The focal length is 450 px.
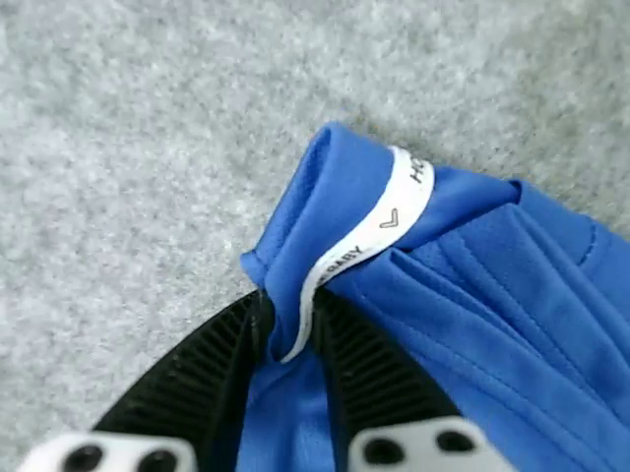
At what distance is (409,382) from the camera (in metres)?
0.092

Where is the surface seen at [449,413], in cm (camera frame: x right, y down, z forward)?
(2.8, 3.5, 8.5)

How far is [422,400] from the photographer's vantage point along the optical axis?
0.088 metres

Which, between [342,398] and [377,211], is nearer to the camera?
[342,398]

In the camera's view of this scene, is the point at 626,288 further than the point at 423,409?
Yes

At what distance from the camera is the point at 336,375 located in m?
0.095

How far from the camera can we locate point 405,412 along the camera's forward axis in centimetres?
8.5

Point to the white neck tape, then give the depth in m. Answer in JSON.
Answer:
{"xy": [378, 231], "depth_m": 0.128}

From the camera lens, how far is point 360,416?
0.084m

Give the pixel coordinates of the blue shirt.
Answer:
[473,285]

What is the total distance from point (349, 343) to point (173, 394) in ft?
0.131

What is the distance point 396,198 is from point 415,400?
5.8 cm

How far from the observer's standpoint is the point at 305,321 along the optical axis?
131 mm

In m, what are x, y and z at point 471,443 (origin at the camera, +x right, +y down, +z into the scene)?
(0.028, 0.036, 0.075)

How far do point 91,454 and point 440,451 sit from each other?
2.24 inches

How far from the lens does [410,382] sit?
0.303 feet

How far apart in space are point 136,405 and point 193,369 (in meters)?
0.014

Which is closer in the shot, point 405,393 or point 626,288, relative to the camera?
point 405,393

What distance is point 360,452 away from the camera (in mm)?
73
